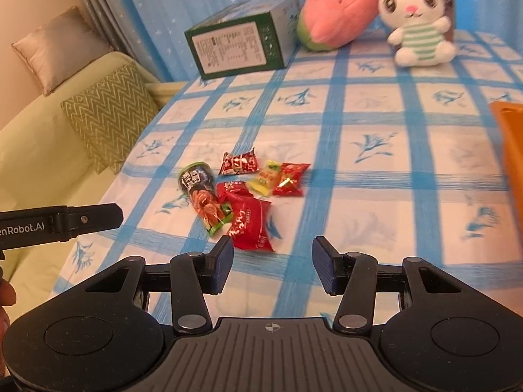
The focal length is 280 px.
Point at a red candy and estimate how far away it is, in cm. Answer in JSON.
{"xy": [247, 231], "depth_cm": 25.1}
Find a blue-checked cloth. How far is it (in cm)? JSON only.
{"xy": [402, 148], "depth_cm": 30.9}
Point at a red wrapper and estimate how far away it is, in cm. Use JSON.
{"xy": [292, 172], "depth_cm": 30.5}
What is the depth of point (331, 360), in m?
0.04
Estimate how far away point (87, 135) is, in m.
1.00
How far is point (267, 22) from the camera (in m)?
0.47
